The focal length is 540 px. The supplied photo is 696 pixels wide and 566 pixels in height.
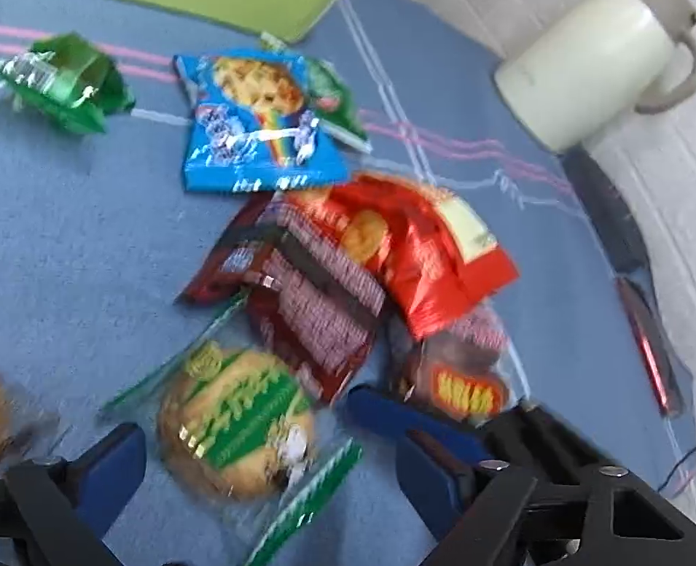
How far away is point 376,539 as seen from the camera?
19.5cm

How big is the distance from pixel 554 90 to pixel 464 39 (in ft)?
0.48

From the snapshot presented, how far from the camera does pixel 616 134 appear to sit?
63.2 cm

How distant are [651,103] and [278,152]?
49.5 cm

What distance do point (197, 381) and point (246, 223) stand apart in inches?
3.08

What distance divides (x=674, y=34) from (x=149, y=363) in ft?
2.03

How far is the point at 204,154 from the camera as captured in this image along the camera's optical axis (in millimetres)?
222

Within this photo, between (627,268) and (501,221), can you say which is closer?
(501,221)

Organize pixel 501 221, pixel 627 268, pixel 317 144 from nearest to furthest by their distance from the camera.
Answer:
pixel 317 144, pixel 501 221, pixel 627 268

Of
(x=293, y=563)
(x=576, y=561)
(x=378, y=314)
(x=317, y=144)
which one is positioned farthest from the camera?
(x=317, y=144)

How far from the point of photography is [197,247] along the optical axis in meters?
0.21

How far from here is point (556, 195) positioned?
1.775ft

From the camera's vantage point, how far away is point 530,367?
12.87 inches

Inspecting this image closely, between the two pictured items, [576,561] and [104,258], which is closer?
[576,561]

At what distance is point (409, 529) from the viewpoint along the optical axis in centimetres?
20.7

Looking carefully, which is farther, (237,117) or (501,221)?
(501,221)

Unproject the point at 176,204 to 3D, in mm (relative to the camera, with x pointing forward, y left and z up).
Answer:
(214, 69, 33)

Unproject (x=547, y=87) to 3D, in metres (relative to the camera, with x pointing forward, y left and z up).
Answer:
(0.568, -0.232, 0.223)

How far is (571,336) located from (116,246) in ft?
1.10

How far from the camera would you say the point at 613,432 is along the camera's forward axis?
374 mm

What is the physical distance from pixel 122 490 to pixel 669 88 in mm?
693

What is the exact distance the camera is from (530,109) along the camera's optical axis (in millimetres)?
587

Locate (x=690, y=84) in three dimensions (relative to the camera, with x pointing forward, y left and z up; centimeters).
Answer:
(48.2, -38.0, 21.7)
